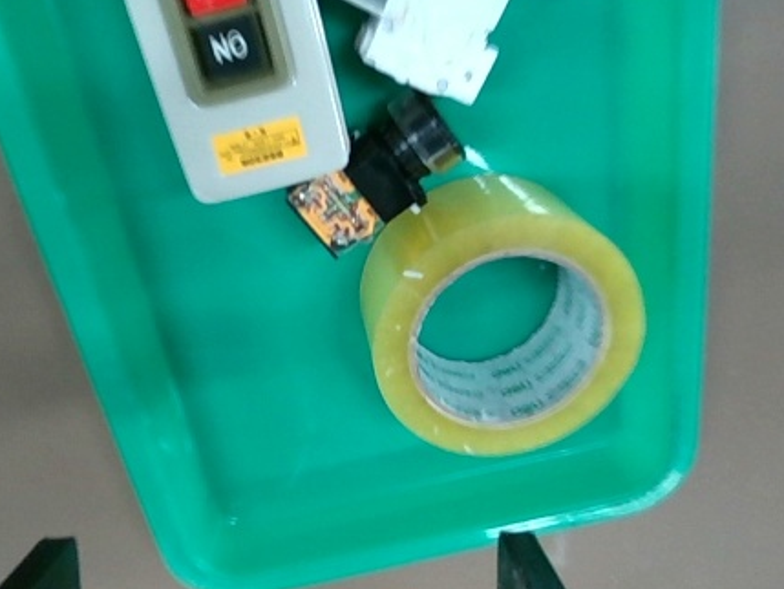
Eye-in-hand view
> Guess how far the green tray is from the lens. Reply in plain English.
The distance from the camera to the green tray is 0.357 m.
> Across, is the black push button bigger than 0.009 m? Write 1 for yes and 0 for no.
1
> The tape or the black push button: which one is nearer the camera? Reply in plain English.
Out of the tape and the black push button, closest to the camera is the black push button.
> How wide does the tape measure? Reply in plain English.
The tape measures 0.107 m across.
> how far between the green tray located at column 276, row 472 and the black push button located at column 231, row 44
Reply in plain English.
The 3D distance between the green tray located at column 276, row 472 and the black push button located at column 231, row 44 comes to 0.218 m.
